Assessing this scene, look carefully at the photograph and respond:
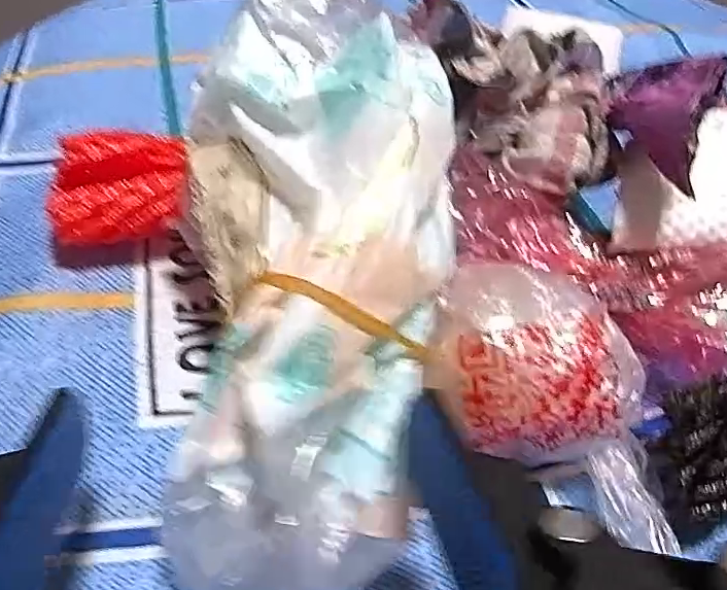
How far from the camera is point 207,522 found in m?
0.113

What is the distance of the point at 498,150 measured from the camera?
0.666ft

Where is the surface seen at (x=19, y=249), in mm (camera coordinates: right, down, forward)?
(-114, -14, 189)

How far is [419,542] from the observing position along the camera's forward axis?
0.145m

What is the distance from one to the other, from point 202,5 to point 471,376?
300mm

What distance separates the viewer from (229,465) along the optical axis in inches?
4.54

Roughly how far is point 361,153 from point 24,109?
0.195 m

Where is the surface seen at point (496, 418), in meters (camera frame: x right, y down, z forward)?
(0.029, 0.027, 0.135)

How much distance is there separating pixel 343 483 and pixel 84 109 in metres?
0.215

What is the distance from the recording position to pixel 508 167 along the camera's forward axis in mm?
197

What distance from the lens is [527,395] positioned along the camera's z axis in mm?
134

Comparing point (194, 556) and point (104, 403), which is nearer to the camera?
point (194, 556)

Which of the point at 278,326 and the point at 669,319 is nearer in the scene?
the point at 278,326

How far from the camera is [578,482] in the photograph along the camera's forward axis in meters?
0.160

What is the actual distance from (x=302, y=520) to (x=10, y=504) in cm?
5.4

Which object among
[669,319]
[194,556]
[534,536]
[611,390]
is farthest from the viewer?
[669,319]

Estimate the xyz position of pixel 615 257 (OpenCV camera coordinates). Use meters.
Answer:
(0.076, -0.010, 0.181)

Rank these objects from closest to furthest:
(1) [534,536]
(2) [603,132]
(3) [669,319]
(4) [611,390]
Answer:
1. (1) [534,536]
2. (4) [611,390]
3. (3) [669,319]
4. (2) [603,132]

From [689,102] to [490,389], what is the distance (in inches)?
3.74

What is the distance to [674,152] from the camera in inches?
6.48

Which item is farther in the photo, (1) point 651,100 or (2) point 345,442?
(1) point 651,100

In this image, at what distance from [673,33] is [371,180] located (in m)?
0.334

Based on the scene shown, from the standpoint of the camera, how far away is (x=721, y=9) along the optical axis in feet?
1.345
